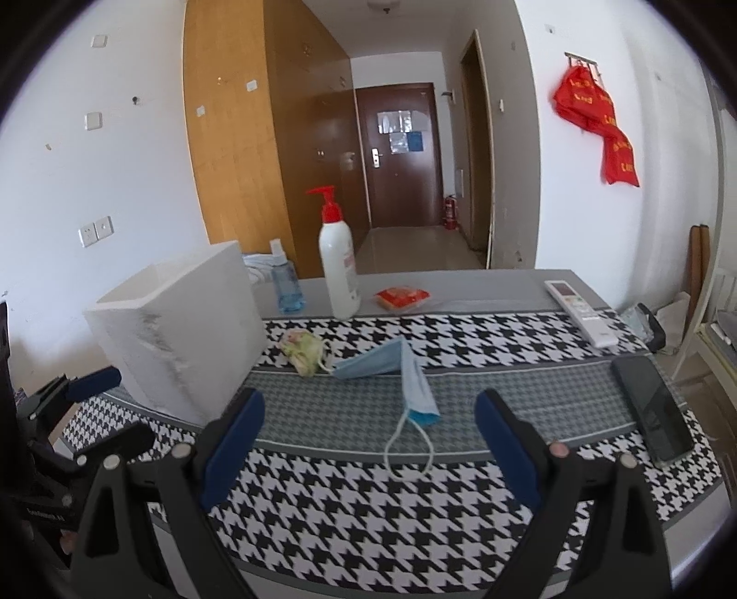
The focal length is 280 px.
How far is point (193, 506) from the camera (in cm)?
4.6
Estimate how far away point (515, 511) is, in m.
0.158
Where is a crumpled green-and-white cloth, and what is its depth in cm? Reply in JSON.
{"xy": [303, 349], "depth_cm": 33.3}
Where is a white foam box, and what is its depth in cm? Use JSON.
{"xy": [184, 332], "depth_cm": 23.2}
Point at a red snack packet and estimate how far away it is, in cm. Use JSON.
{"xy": [403, 297], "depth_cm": 42.5}
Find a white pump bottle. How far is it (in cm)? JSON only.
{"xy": [338, 272], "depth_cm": 39.6}
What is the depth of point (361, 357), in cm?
29.9
